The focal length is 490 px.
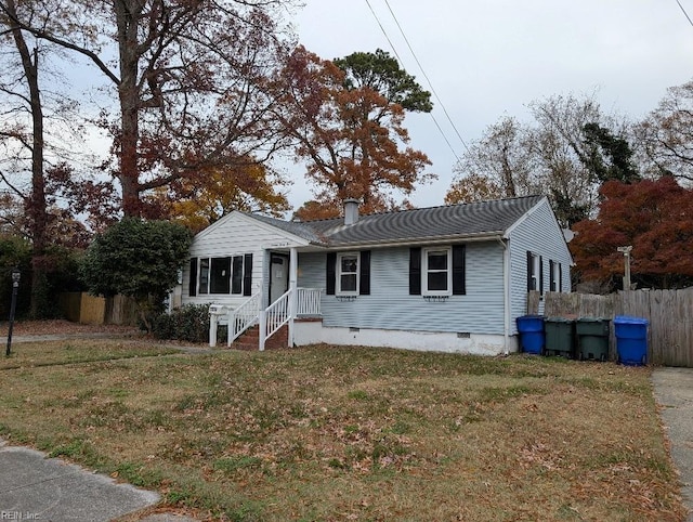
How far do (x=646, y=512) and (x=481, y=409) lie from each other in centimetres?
284

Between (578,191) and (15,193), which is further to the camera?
(578,191)

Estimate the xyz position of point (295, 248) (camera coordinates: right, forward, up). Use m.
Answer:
(-1.48, 14.05, 0.36)

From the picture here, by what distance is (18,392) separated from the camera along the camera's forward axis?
6859 mm

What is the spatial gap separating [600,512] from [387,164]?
24.7m

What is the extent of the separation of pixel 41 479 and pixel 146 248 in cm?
1173

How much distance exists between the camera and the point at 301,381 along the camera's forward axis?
8.01m

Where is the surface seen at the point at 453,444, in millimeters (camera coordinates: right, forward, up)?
(1051, 4805, -1809)

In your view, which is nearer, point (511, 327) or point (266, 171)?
point (511, 327)

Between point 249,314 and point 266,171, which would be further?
point 266,171

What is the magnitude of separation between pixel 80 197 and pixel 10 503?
19.3 meters

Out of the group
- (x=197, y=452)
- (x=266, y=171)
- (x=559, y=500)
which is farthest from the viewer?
(x=266, y=171)

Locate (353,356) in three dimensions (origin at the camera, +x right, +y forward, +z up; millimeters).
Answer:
(166, 11500, -2261)

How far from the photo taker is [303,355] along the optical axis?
38.2ft

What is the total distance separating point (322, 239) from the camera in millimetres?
15031

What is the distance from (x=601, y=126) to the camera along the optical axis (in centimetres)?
2639

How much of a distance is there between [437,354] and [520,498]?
8.73 meters

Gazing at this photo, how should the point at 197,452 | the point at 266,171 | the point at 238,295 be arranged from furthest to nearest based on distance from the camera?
1. the point at 266,171
2. the point at 238,295
3. the point at 197,452

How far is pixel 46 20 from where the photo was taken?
20094 millimetres

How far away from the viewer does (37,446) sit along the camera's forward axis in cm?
460

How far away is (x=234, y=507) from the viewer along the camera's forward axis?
333 cm

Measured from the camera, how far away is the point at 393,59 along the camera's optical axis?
96.6 ft

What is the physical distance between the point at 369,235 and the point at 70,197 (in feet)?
44.9
